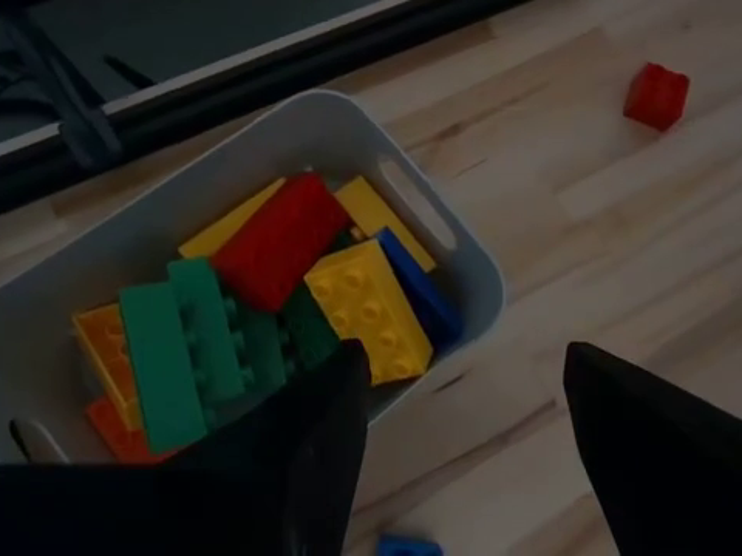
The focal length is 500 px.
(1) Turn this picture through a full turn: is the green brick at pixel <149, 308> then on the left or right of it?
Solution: left
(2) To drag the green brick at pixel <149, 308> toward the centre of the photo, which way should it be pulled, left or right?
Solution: right
